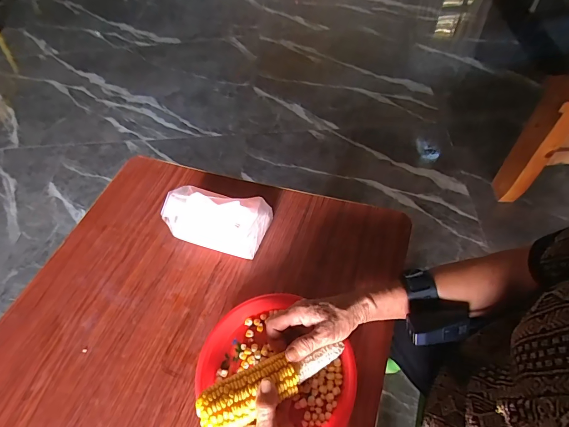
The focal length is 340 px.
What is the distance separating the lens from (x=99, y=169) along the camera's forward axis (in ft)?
4.919

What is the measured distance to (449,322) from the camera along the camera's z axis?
39.1 centimetres

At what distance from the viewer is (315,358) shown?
0.408 meters

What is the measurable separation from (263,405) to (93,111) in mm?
1949

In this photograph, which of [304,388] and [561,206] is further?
[561,206]

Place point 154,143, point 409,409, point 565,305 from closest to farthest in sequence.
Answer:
1. point 565,305
2. point 409,409
3. point 154,143

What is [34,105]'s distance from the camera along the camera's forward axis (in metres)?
1.866

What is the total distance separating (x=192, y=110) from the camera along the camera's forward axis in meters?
1.750

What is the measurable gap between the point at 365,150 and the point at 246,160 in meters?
0.513

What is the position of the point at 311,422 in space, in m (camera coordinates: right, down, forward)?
(0.034, 0.256, 0.413)

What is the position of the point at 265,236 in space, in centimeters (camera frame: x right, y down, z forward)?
(-3.2, 4.1, 58.7)

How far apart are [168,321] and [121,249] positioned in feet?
0.567

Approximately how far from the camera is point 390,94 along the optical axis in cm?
178.5

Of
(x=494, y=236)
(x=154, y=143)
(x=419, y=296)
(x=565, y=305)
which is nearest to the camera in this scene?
(x=565, y=305)

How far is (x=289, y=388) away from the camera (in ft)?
1.242

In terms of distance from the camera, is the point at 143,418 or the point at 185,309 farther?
the point at 185,309

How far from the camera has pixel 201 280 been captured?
552 millimetres

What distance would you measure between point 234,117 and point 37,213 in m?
0.951

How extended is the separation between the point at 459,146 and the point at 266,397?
1.571m

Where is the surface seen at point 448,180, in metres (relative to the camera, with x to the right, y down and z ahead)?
(0.619, -0.125, 1.275)

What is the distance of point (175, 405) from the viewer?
0.450m

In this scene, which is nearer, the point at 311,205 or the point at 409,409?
the point at 311,205

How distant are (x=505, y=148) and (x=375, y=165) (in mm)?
675
